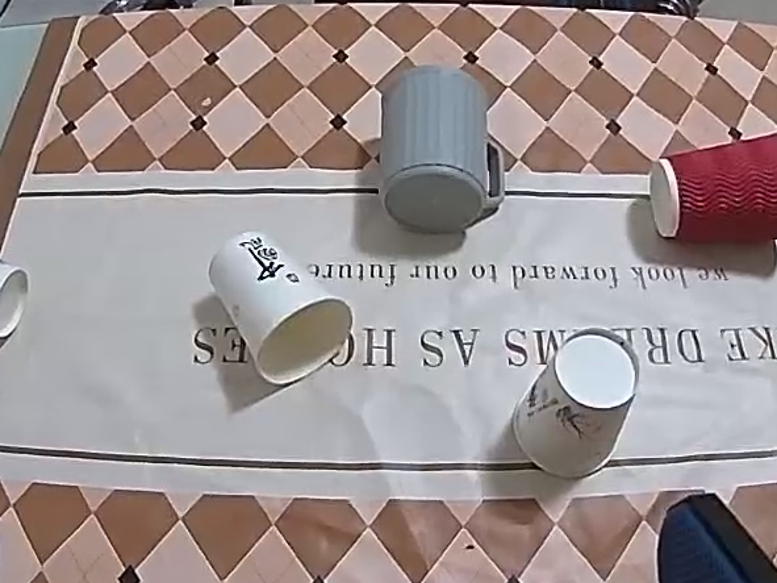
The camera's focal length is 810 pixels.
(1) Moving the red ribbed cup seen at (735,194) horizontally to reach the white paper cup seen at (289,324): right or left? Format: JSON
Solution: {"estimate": "left"}
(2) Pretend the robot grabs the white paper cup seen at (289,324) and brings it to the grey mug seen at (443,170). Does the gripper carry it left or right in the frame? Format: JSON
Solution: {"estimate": "right"}
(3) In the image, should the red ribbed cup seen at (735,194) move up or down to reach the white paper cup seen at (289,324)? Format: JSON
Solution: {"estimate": "down"}
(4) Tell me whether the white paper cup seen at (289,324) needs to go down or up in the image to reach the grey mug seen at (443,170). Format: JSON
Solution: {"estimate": "up"}
